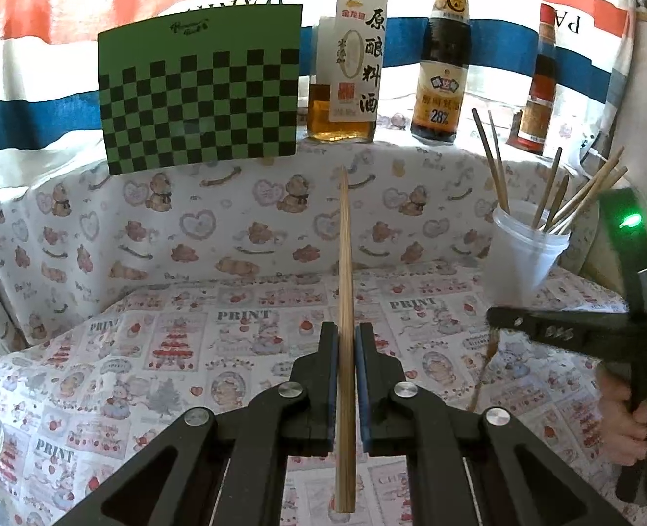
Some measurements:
<question>What's the distance to the plastic cup at (525, 245) from the camera position? Reply in plain English.</question>
<answer>Relative to the camera, the plastic cup at (525, 245) sits at a depth of 0.255 metres.</answer>
<question>In three-dimensional space, how far apart are the wooden chopstick at (345, 269) and the wooden fork at (484, 375)? Reply in plain English.</question>
<answer>The 3D distance between the wooden chopstick at (345, 269) and the wooden fork at (484, 375) comes to 0.178 metres.</answer>
<question>Camera distance of the wooden fork at (484, 375)? Reply in plain English.</question>
<answer>The camera sees the wooden fork at (484, 375) at a depth of 0.227 metres.</answer>
<question>How much more depth does the wooden chopstick at (345, 269) have than the spot at (324, 377)? Reply in plain English.</question>
<answer>Depth-wise, the wooden chopstick at (345, 269) exceeds the spot at (324, 377) by 0.070 metres.</answer>
